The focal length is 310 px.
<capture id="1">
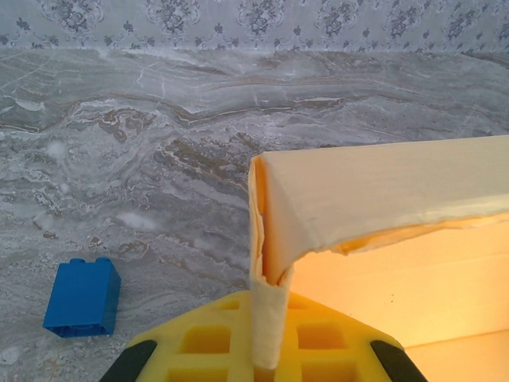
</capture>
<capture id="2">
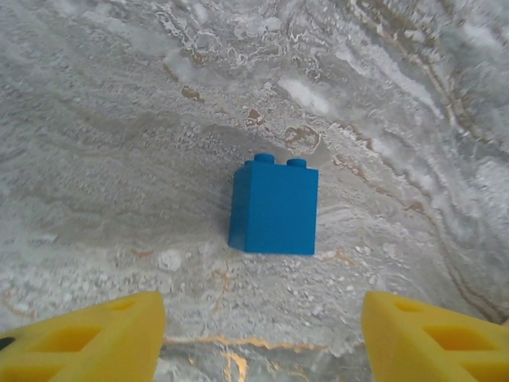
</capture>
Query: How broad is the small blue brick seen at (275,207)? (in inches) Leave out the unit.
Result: 1.6
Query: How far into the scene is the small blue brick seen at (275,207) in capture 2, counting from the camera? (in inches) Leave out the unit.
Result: 5.2
